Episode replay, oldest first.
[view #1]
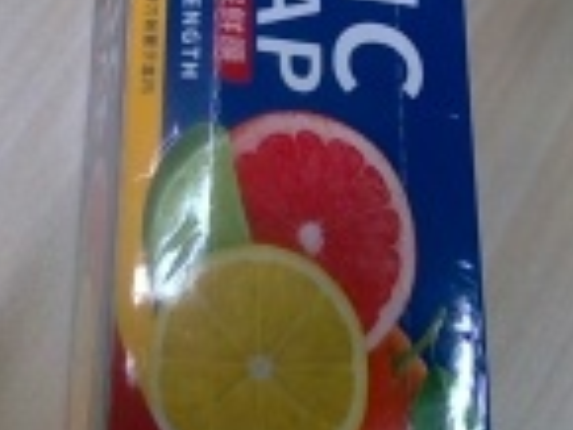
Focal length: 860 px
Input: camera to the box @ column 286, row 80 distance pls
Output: Roughly 117 millimeters
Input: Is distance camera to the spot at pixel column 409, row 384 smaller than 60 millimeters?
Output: No
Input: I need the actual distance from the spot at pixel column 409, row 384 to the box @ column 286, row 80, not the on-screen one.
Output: Roughly 43 millimeters
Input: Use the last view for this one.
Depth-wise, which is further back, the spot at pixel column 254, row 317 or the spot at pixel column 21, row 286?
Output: The spot at pixel column 21, row 286
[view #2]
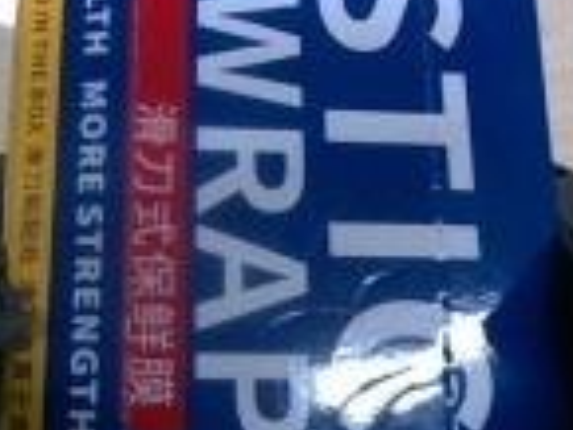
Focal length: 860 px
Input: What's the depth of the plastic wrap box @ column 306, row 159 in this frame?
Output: Roughly 87 millimeters
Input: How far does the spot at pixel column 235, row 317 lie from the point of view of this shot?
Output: Roughly 83 millimeters
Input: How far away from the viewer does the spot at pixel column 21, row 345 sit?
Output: Roughly 79 millimeters
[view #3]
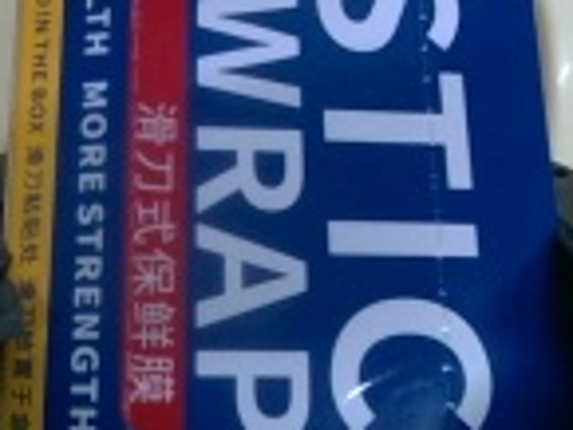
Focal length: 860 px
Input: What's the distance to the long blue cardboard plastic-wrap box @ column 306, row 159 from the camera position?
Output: Roughly 87 millimeters
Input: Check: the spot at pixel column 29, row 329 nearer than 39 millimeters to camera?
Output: No
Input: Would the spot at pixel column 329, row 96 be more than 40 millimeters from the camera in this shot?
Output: Yes
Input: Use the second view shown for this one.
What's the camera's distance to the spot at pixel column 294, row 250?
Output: Roughly 85 millimeters
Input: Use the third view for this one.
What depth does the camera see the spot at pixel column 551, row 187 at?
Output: Roughly 91 millimeters
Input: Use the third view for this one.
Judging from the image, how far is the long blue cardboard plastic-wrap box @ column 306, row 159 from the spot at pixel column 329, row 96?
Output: Roughly 7 millimeters
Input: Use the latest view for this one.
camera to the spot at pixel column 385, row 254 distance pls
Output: Roughly 86 millimeters
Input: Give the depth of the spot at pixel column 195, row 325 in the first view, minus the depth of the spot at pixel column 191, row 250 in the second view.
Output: 23 millimeters
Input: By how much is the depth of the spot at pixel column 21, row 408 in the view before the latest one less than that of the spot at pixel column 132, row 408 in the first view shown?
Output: 24 millimeters
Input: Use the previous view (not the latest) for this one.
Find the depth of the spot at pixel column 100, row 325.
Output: Roughly 81 millimeters
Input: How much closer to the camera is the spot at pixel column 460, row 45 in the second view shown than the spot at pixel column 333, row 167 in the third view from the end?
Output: 23 millimeters
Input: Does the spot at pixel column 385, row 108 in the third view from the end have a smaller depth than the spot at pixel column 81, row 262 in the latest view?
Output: No
